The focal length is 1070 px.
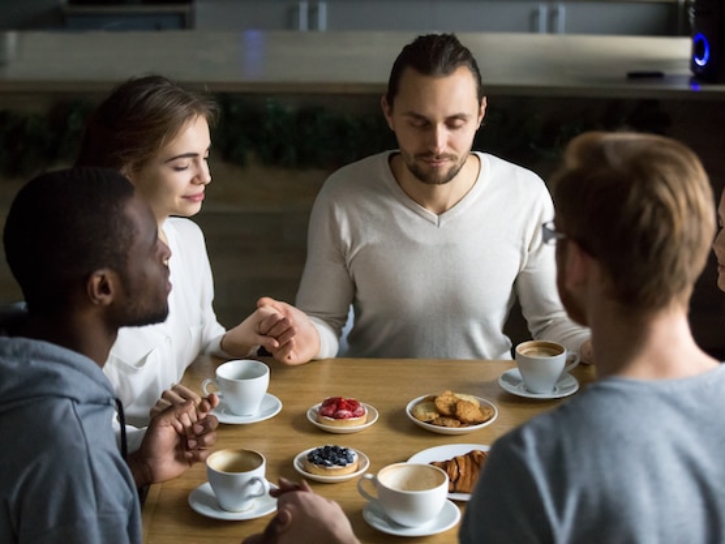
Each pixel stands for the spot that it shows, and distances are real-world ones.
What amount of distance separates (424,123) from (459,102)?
0.09m

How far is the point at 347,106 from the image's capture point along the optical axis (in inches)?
139

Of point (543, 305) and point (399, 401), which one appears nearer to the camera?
point (399, 401)

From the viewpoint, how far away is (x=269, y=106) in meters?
3.52

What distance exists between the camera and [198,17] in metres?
5.95

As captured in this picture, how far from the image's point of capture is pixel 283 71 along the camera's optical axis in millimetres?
3707

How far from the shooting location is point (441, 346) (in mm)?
2457

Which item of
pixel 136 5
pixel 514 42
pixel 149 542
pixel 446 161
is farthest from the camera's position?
pixel 136 5

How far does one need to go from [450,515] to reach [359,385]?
1.72ft

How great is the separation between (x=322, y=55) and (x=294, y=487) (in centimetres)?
285

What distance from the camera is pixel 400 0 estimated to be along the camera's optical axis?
595cm

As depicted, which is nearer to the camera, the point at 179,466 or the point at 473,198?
the point at 179,466

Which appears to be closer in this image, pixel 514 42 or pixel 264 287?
pixel 264 287

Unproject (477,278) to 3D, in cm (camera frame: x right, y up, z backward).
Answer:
(26, -1, -244)

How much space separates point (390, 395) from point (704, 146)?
6.54ft

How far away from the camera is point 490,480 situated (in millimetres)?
1093

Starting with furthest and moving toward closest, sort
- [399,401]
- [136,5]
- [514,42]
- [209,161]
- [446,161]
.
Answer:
[136,5] → [514,42] → [209,161] → [446,161] → [399,401]

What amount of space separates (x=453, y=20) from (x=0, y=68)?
2928 mm

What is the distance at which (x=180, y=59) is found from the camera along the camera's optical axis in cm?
405

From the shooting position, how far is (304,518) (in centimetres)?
142

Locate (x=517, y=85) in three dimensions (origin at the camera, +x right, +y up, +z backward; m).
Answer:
(0.50, 0.60, -3.42)

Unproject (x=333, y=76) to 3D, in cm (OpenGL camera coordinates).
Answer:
(-10, 66, -359)

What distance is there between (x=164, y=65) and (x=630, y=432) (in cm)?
322
